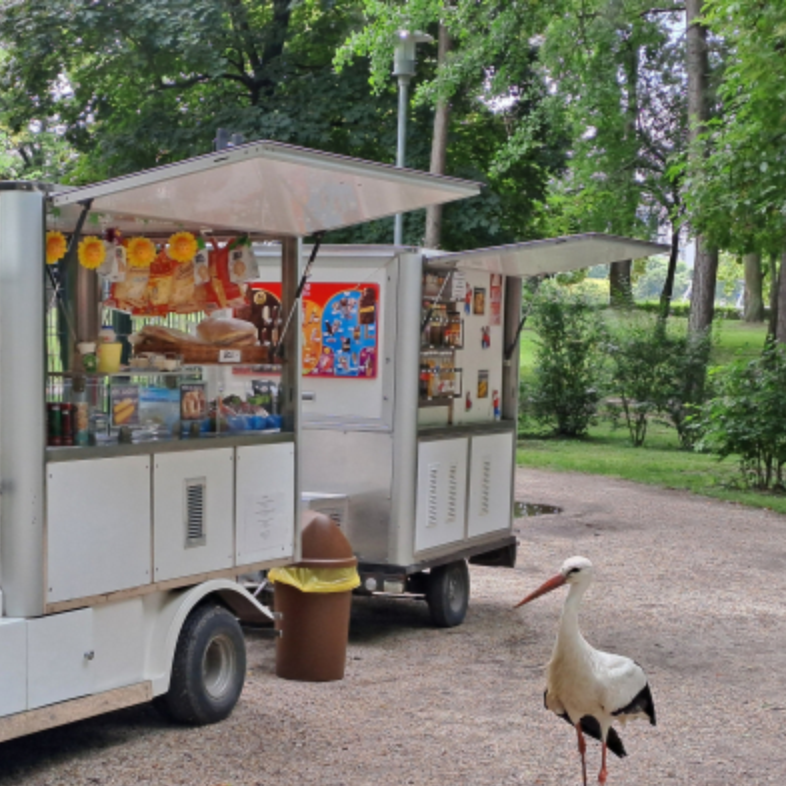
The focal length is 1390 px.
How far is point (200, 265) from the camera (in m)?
7.371
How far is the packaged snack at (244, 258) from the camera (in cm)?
747.5
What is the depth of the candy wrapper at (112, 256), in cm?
674.6
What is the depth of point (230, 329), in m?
7.395
